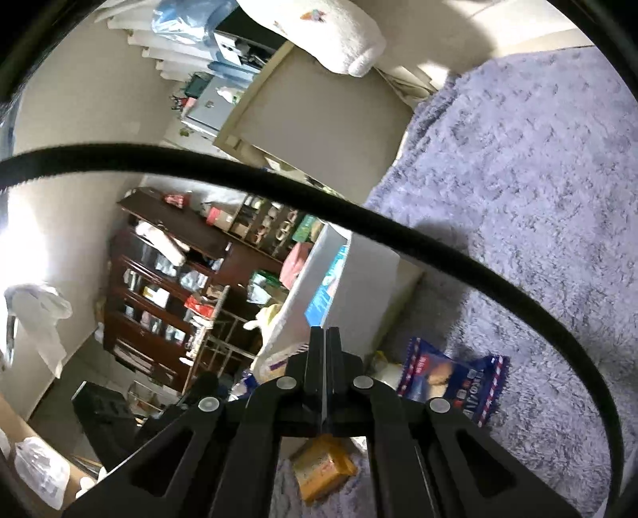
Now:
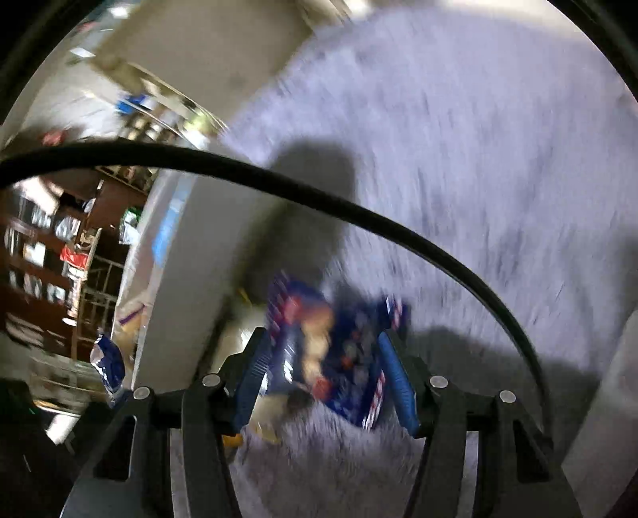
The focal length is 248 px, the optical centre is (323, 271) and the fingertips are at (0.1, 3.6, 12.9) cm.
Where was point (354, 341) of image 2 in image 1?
[466, 390]
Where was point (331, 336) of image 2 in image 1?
[448, 384]
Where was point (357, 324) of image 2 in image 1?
[469, 377]
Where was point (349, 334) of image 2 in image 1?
[462, 384]
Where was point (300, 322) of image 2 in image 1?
[426, 373]
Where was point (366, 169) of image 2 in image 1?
[475, 248]
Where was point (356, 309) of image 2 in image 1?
[469, 365]
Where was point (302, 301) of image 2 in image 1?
[429, 358]
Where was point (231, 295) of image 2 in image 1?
[370, 354]
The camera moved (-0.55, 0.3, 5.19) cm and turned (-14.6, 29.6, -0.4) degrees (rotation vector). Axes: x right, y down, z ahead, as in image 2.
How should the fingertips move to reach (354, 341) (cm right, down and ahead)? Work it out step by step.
Same point in image 1: (466, 390)
Lens distortion: too large to triangulate
Estimated depth ≈ 14.1 cm
Right of the camera ≈ 1.8 cm
Down from the camera ≈ 4.2 cm
Offset = (right, down, depth) - fingertips = (1.8, 4.2, 14.1) - (0.1, 3.6, 12.9) = (1.7, 0.6, 1.2) cm
Is that point where the fingertips would close? maybe
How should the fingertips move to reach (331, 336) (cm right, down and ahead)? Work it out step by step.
Same point in image 1: (448, 384)
Lens distortion: too large to triangulate
Estimated depth ≈ 14.1 cm
Right of the camera = (x - centre x) * depth / focal length = (331 - 323) * 14.1 / 248 = 0.5 cm
Down from the camera = (y - centre y) * depth / focal length = (336 - 271) * 14.1 / 248 = 3.7 cm
Offset = (right, down, depth) - fingertips = (0.5, 3.7, 14.1) - (0.1, 3.6, 12.9) = (0.4, 0.1, 1.2) cm
Is that point where the fingertips would close? maybe
